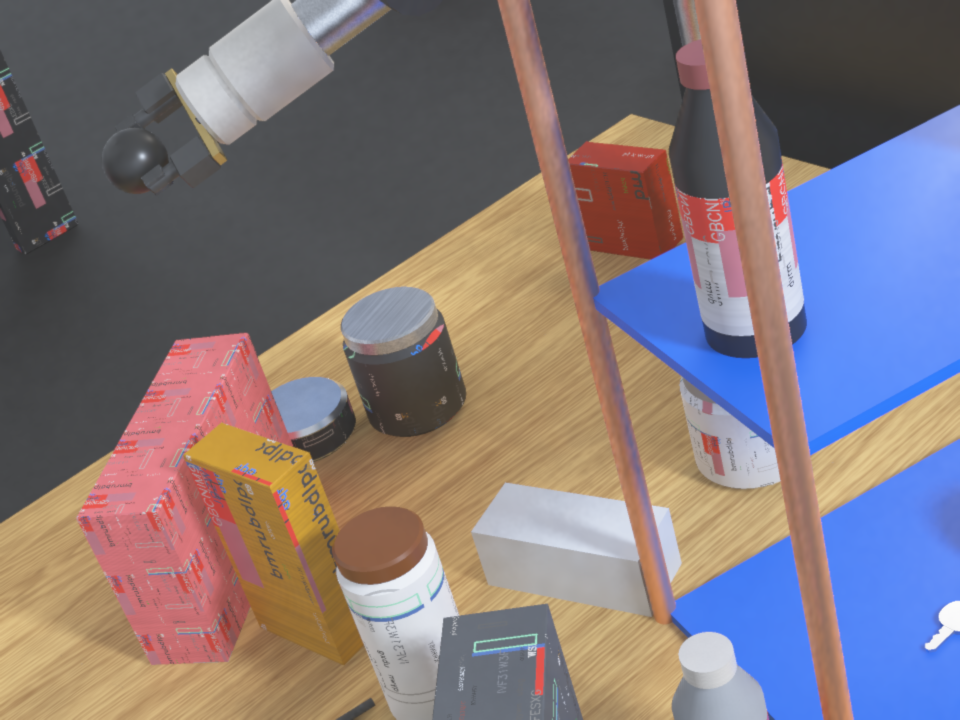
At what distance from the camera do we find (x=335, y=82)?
356.4 centimetres

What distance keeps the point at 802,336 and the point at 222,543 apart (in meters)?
0.475

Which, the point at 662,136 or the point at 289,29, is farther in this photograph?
the point at 662,136

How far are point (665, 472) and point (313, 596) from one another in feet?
0.962

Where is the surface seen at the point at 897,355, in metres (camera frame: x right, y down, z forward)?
(0.215, -0.002, 0.814)

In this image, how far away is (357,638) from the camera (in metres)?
1.124

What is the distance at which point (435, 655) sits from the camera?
1.012 metres

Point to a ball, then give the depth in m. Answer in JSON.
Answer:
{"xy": [132, 158], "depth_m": 1.011}

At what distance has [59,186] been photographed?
10.593ft

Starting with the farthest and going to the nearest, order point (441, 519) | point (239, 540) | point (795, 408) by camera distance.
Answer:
point (441, 519) > point (239, 540) > point (795, 408)

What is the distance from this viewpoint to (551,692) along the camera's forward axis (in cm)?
86.5

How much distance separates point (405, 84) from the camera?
3460mm

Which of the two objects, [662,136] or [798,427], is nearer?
[798,427]

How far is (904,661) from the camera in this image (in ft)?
3.244

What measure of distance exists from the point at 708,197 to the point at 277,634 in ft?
1.755

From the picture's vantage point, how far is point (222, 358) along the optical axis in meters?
1.212

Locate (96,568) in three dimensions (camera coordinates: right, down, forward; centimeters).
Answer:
(-31.1, 16.9, 128.3)

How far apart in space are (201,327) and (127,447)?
1695 millimetres
